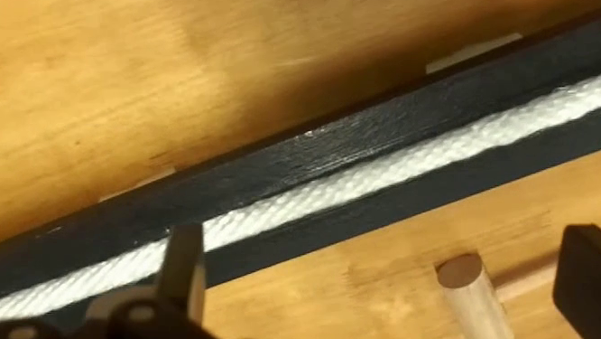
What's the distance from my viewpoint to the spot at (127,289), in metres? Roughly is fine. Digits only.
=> 0.36
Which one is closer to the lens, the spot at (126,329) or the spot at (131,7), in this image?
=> spot at (126,329)
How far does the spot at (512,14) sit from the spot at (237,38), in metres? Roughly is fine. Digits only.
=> 0.15
